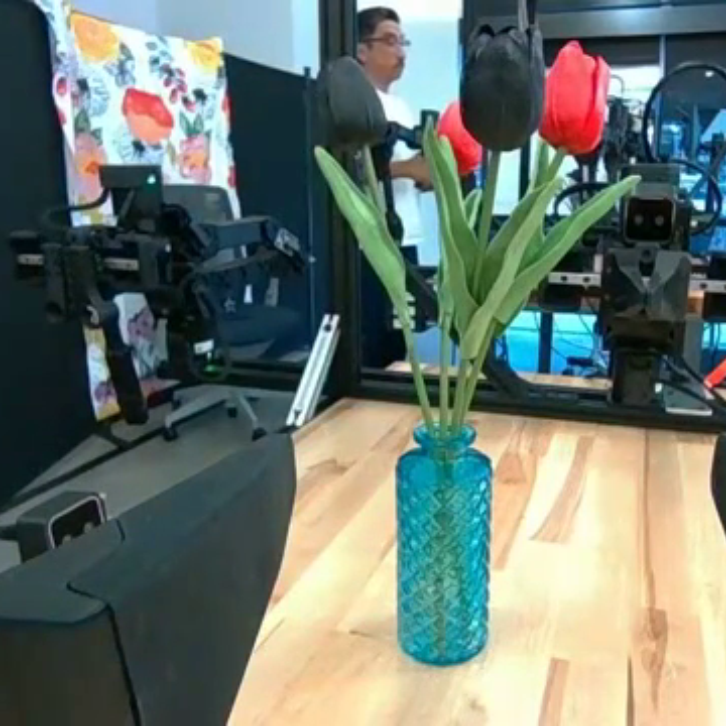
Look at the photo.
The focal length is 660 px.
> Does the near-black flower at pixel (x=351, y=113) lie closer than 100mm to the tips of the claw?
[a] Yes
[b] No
b
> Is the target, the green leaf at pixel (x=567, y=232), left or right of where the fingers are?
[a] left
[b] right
b
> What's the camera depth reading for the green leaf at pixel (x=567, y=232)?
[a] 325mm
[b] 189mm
a
